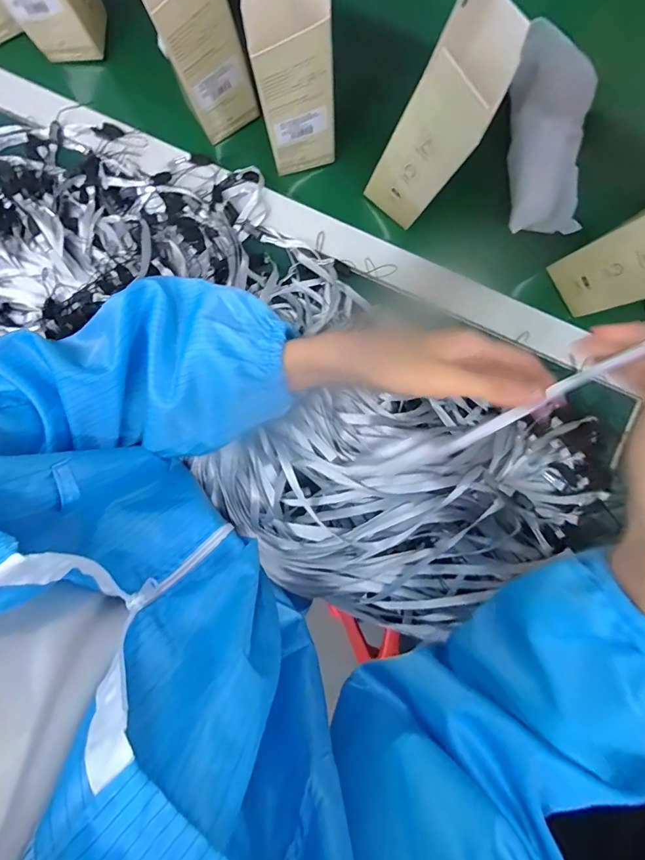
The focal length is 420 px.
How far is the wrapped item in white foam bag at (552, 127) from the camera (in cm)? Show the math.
Endpoints: (543, 17), (517, 233)
Real size: about 21.4 cm
Apparent size = sqrt((543 - 517)^2 + (233 - 17)^2) = 218 px
Distance from the camera = focal length * real size / apparent size = 420 * 21.4 / 218 = 41.2 cm
